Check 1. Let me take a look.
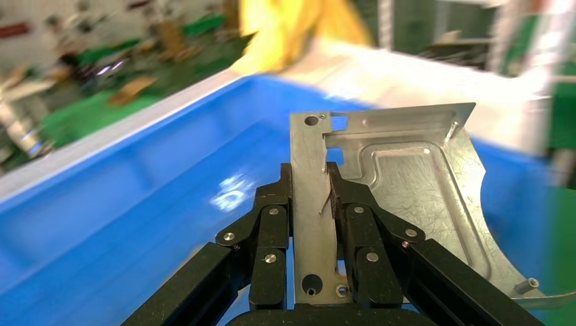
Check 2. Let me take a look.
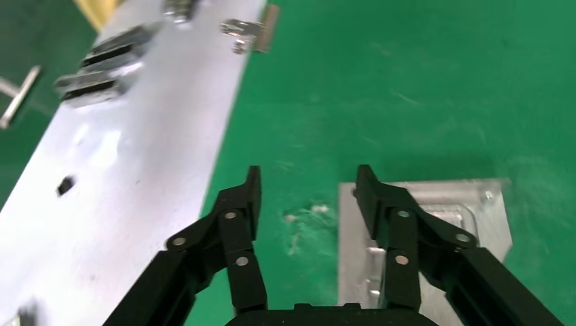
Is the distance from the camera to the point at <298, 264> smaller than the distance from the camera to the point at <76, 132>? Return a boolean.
true

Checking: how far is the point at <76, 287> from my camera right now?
about 16.1 inches

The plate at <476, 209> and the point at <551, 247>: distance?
about 1.9 inches

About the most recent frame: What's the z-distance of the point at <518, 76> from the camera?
about 9.7 inches

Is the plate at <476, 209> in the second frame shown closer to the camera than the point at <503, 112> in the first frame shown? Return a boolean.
true

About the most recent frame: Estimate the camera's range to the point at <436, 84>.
about 10.4 inches

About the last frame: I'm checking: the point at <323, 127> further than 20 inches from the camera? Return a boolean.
false

